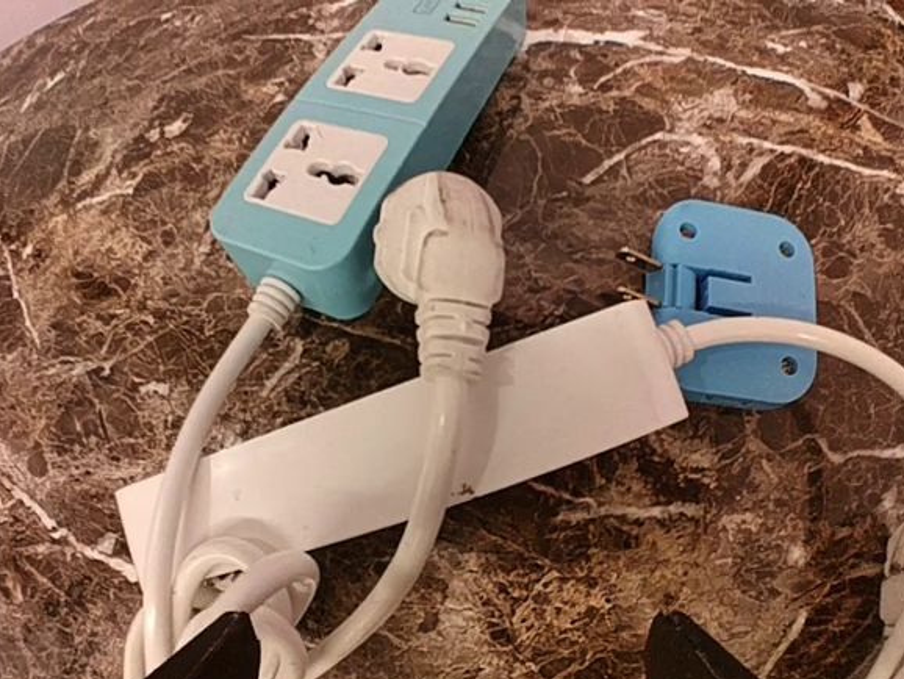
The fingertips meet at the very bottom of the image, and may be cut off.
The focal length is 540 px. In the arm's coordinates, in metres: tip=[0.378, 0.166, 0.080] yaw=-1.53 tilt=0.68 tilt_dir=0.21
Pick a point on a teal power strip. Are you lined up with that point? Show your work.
Teal power strip: pixel (377, 110)
Going straight down, the gripper lands at: (480, 590)
Gap right in the image ≈ -0.024 m
Gap up in the image ≈ 0.142 m
Image right, in the arm's axes = (cos(yaw), sin(yaw)) = (cos(-1.53), sin(-1.53)) = (0.041, -0.999)
Image up, in the arm's axes = (-sin(yaw), cos(yaw)) = (0.999, 0.041)
Move = gap right × image right + gap up × image up = -0.024 × (0.041, -0.999) + 0.142 × (0.999, 0.041) = (0.141, 0.030) m
Goal = tip + move = (0.378, 0.166) + (0.141, 0.030) = (0.519, 0.196) m
Length of the move = √(0.141² + 0.030²) = 0.144 m
Lined up (within 0.02 m)? 0.144 ≥ 0.02, so no
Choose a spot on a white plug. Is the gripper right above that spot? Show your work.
White plug: pixel (440, 252)
Going straight down, the gripper lands at: (480, 590)
Gap right in the image ≈ -0.002 m
Gap up in the image ≈ 0.081 m
Image right, in the arm's axes = (cos(yaw), sin(yaw)) = (cos(-1.53), sin(-1.53)) = (0.041, -0.999)
Image up, in the arm's axes = (-sin(yaw), cos(yaw)) = (0.999, 0.041)
Move = gap right × image right + gap up × image up = -0.002 × (0.041, -0.999) + 0.081 × (0.999, 0.041) = (0.081, 0.005) m
Goal = tip + move = (0.378, 0.166) + (0.081, 0.005) = (0.459, 0.171) m
Length of the move = √(0.081² + 0.005²) = 0.081 m
Lined up (within 0.02 m)? 0.081 ≥ 0.02, so no
